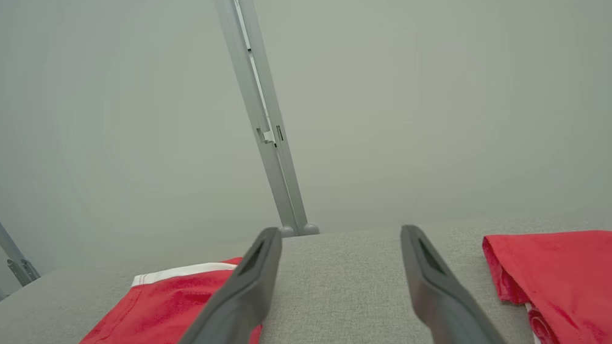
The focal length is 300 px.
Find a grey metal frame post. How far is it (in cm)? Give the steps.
Position in the image: (273, 150)
Edges: (249, 117), (279, 109)
Apparent size = √((279 − 249)² + (117 − 109)²) = 31 px
Real size ≈ 7.4 cm
Distance = focal length × real size / apparent size = 300 × 7.4 / 31 = 71.6 cm
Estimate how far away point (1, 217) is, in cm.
96.5
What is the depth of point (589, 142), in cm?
61.1
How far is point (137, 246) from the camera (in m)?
0.926
